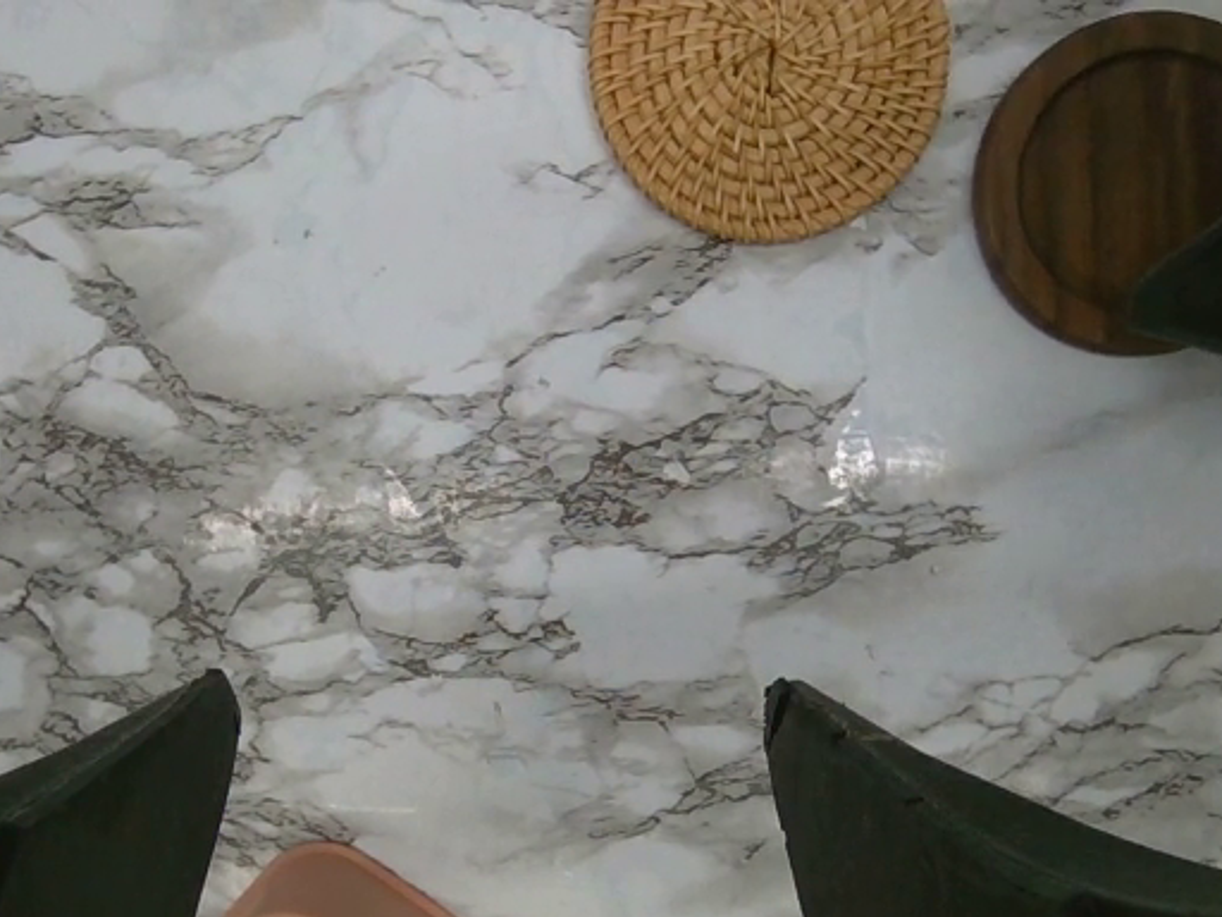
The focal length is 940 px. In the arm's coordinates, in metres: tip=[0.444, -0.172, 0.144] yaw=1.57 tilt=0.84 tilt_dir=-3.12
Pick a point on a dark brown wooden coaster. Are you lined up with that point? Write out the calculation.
Dark brown wooden coaster: pixel (1106, 180)
Spot straight below the gripper: (526, 632)
Offset right in the image ≈ 0.159 m
Offset up in the image ≈ 0.124 m
Image right, in the arm's axes = (cos(yaw), sin(yaw)) = (cos(1.57), sin(1.57)) = (0.001, 1.000)
Image up, in the arm's axes = (-sin(yaw), cos(yaw)) = (-1.000, 0.001)
Move = offset right * image right + offset up * image up = 0.159 * (0.001, 1.000) + 0.124 * (-1.000, 0.001) = (-0.124, 0.159) m
New position = tip + move = (0.444, -0.172) + (-0.124, 0.159) = (0.320, -0.013) m
Length of the move = sqrt((-0.124)^2 + 0.159^2) = 0.202 m
Lined up (within 0.02 m)? 0.202 >= 0.02, so no
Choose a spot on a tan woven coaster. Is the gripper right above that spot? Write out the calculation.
Tan woven coaster: pixel (772, 108)
Spot straight below the gripper: (526, 632)
Offset right in the image ≈ 0.068 m
Offset up in the image ≈ 0.144 m
Image right, in the arm's axes = (cos(yaw), sin(yaw)) = (cos(1.57), sin(1.57)) = (0.001, 1.000)
Image up, in the arm's axes = (-sin(yaw), cos(yaw)) = (-1.000, 0.001)
Move = offset right * image right + offset up * image up = 0.068 * (0.001, 1.000) + 0.144 * (-1.000, 0.001) = (-0.144, 0.068) m
New position = tip + move = (0.444, -0.172) + (-0.144, 0.068) = (0.300, -0.104) m
Length of the move = sqrt((-0.144)^2 + 0.068^2) = 0.159 m
Lined up (within 0.02 m)? 0.159 >= 0.02, so no
